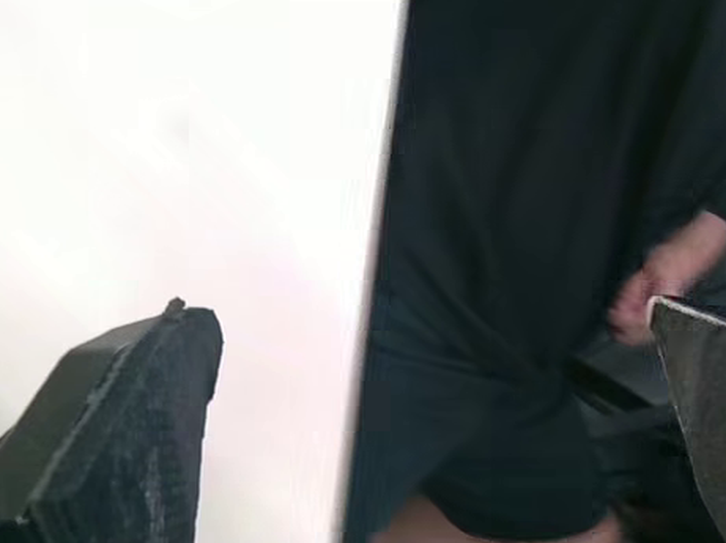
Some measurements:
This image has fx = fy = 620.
pixel (x=668, y=274) vs pixel (x=383, y=110) nearer: pixel (x=383, y=110)
pixel (x=363, y=277) vs pixel (x=192, y=383) nearer: pixel (x=192, y=383)
pixel (x=140, y=526) vs pixel (x=657, y=263) nearer: pixel (x=140, y=526)
Euclidean distance pixel (x=383, y=110) to pixel (x=668, y=274): 57cm
